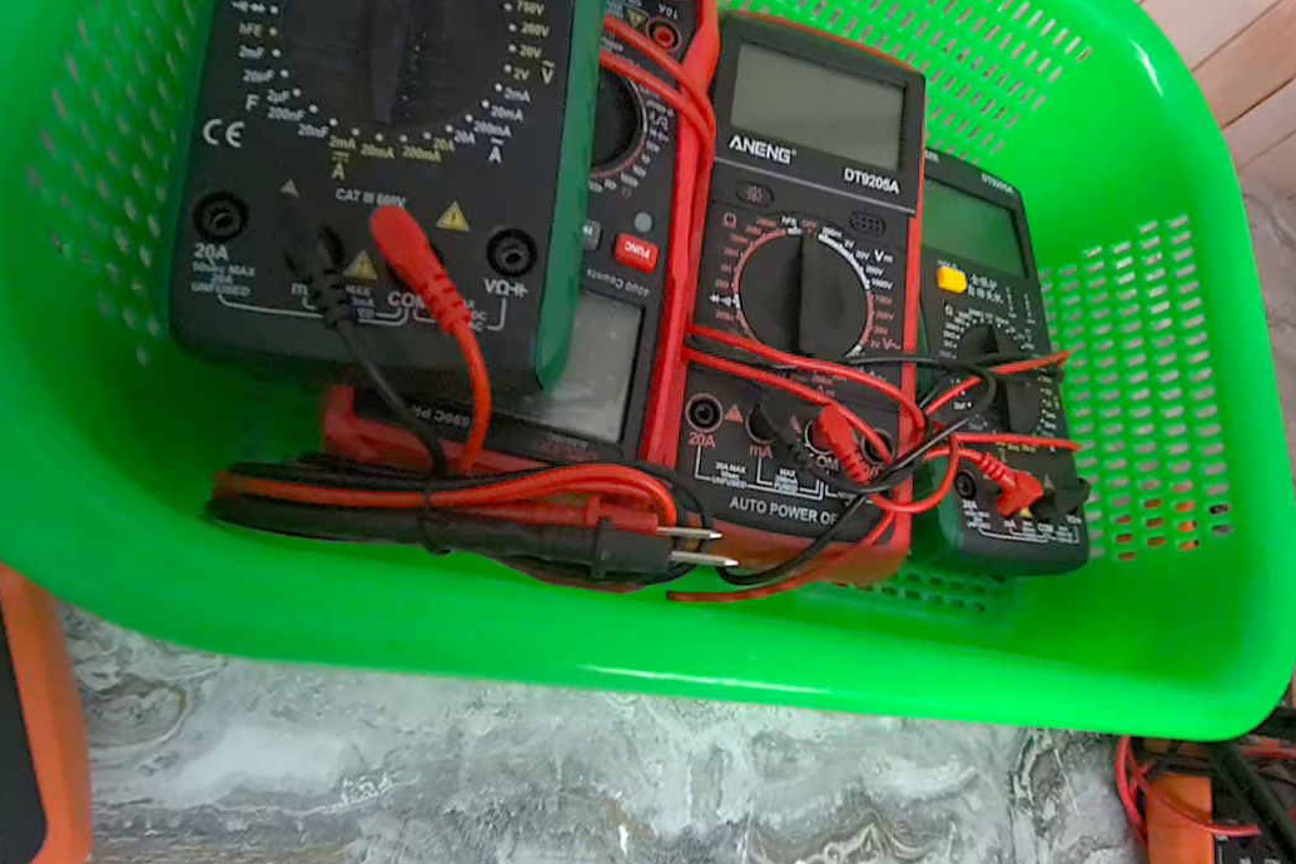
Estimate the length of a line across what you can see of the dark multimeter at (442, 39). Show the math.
Actual size ≈ 7.7 cm
Edges: (214, 13), (598, 58)
Size in pixels = √((598 − 214)² + (58 − 13)²) = 387 px
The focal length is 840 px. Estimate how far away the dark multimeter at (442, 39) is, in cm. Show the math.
Distance from the camera = focal length × actual size ÷ size in pixels = 840 × 7.7 ÷ 387 = 16.7 cm
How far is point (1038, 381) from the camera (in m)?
0.335
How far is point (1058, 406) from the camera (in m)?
0.340
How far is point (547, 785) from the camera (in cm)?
23.8
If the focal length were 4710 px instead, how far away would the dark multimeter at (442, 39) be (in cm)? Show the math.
Distance from the camera = focal length × actual size ÷ size in pixels = 4710 × 7.7 ÷ 387 = 93.7 cm
